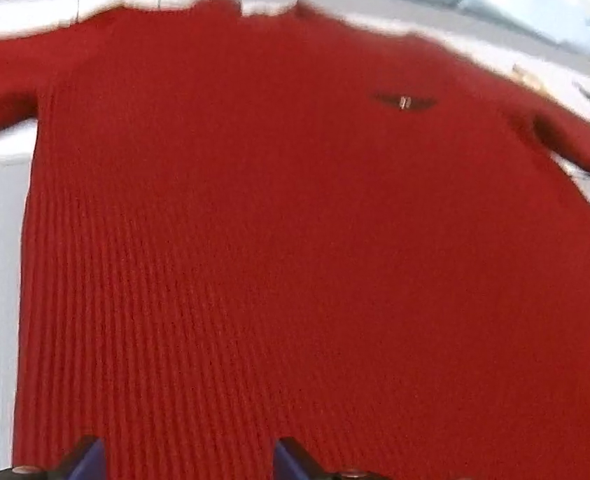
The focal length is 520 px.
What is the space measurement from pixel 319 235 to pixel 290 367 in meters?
0.09

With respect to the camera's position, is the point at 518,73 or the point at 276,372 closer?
the point at 276,372

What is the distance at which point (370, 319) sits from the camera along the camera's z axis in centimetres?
25.5

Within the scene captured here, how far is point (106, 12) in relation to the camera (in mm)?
456

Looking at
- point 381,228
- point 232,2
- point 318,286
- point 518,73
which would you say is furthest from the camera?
point 518,73

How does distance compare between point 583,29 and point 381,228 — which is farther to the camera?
point 583,29

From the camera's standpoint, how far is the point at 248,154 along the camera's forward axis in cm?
33.0

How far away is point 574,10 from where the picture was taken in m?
0.95

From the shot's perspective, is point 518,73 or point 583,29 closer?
point 518,73

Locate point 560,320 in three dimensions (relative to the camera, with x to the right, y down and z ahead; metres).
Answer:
(0.171, 0.043, 0.299)

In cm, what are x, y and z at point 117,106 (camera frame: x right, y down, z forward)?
(-11.8, -9.6, 34.0)

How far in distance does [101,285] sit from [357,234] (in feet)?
0.48

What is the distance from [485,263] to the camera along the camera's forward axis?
12.45 inches

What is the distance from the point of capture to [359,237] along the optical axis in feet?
0.98

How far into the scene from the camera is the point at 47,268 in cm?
23.1

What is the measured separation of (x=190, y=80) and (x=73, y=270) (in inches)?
8.05

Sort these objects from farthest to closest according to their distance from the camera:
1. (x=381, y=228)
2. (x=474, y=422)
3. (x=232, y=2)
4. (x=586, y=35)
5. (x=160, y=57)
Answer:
(x=586, y=35) → (x=232, y=2) → (x=160, y=57) → (x=381, y=228) → (x=474, y=422)

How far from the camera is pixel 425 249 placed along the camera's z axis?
308mm

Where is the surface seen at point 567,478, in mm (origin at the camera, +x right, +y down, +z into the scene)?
(138, 105, 209)

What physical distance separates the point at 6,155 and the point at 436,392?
0.948ft

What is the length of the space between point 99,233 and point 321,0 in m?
0.53

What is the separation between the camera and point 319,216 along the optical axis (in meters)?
0.30

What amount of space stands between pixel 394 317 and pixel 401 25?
0.51 metres
